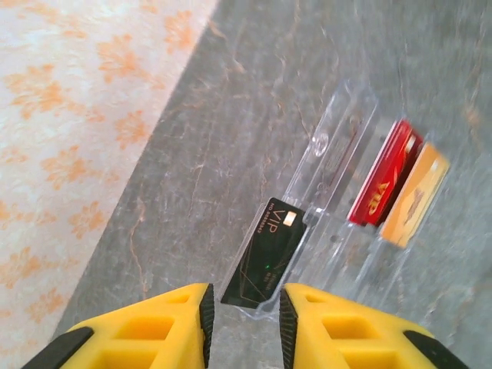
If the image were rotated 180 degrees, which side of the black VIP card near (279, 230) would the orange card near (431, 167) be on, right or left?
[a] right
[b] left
b
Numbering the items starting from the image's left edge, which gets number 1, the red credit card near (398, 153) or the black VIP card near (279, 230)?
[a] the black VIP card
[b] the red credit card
a
